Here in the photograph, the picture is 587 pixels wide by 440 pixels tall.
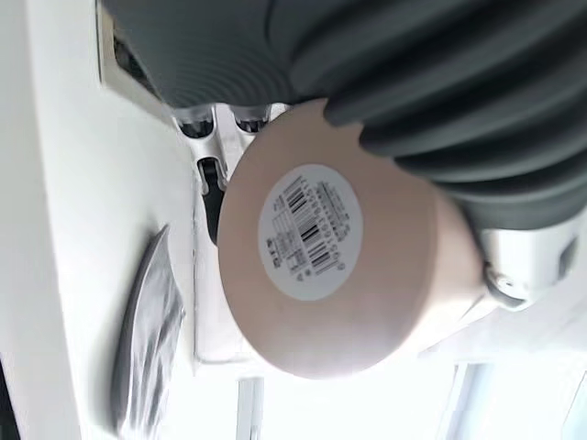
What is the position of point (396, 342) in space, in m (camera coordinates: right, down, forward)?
(0.024, 0.026, 0.070)

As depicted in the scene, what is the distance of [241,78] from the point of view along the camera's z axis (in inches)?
2.71

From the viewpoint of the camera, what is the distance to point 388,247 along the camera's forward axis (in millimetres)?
70

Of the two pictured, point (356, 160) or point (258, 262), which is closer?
point (356, 160)

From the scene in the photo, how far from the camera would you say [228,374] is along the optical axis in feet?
2.798

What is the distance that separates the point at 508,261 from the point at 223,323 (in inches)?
31.77

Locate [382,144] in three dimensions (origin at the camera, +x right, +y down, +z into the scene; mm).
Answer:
(18, -20, 61)

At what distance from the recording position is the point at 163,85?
7.6 centimetres

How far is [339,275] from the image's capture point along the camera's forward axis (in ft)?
0.256

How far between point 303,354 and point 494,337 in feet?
3.583

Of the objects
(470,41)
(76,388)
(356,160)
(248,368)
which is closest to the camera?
(470,41)

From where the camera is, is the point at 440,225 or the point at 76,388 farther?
the point at 76,388

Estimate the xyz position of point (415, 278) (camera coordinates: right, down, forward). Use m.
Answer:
(0.027, 0.010, 0.066)

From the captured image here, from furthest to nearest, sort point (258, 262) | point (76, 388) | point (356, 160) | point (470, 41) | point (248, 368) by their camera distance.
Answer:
point (248, 368) > point (76, 388) > point (258, 262) > point (356, 160) > point (470, 41)

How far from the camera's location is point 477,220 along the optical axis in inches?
2.70

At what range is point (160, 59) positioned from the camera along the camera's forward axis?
66 millimetres

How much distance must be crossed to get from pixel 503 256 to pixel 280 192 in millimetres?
63

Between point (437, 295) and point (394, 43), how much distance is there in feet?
0.172

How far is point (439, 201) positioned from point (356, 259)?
0.080ft

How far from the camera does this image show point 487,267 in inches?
3.06

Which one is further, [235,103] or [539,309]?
[539,309]

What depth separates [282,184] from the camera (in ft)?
0.291
